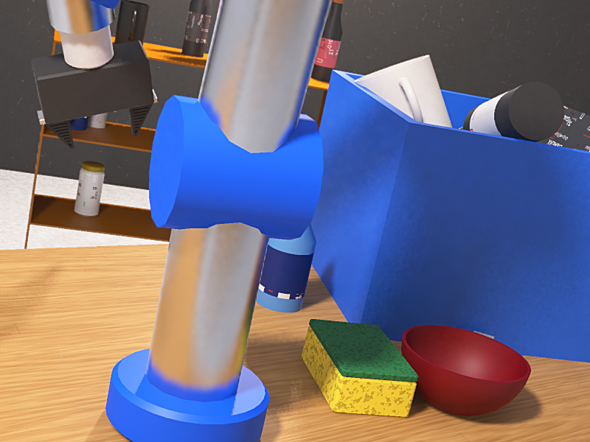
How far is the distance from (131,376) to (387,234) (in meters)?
0.330

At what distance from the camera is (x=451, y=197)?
0.954 meters

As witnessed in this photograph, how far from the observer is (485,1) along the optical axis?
4025 millimetres

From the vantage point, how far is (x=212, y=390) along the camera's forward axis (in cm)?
70.3

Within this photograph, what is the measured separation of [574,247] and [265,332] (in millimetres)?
326

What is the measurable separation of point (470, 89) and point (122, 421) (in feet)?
11.828

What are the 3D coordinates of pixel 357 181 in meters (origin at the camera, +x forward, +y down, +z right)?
(1.047, -0.042, 0.066)

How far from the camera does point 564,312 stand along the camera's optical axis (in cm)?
102.1

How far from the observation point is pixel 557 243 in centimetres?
99.4

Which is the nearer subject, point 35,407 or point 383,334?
point 35,407

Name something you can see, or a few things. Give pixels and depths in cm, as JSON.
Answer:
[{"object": "bottle", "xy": [519, 113], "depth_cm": 99.8}]

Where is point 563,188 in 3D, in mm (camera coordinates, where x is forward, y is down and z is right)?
(977, -32, 266)

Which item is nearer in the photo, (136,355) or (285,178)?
(285,178)

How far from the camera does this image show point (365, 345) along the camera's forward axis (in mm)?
855

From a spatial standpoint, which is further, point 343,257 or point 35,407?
point 343,257

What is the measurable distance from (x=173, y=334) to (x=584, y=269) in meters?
0.498

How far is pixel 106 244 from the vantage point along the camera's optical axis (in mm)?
3237

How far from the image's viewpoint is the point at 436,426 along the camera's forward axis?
32.39 inches
